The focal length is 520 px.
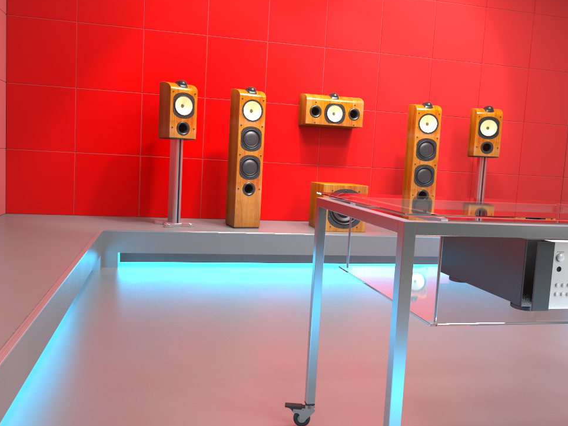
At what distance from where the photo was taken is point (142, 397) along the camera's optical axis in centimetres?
166

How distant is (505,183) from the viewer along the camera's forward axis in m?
4.99

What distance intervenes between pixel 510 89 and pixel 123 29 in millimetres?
3488

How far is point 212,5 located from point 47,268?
2.77 meters

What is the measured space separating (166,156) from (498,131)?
2719mm

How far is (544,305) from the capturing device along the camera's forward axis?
1.07m

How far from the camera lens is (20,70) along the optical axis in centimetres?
393

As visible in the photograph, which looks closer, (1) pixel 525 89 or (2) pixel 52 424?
(2) pixel 52 424

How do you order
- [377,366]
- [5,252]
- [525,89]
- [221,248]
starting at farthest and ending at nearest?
[525,89] → [221,248] → [5,252] → [377,366]

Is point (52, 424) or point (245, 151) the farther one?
point (245, 151)

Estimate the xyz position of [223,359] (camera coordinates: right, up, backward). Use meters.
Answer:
(-0.23, -0.56, -2.01)

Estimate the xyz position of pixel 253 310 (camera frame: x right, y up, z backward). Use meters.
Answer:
(-0.15, -0.50, -2.67)

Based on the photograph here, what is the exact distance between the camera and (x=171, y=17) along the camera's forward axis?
13.6 feet

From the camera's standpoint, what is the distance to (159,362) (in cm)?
194

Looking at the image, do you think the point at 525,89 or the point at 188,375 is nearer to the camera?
the point at 188,375

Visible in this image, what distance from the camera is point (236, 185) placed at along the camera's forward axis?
384cm

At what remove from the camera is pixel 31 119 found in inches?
157

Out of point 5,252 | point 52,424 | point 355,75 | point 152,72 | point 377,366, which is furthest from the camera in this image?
point 355,75

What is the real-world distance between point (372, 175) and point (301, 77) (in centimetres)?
107

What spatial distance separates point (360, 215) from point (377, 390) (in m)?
0.91

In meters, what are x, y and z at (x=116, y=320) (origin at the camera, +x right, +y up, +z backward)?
(-0.77, -0.50, -2.39)

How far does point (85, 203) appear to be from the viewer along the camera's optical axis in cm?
414

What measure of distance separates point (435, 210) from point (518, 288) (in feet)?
0.86
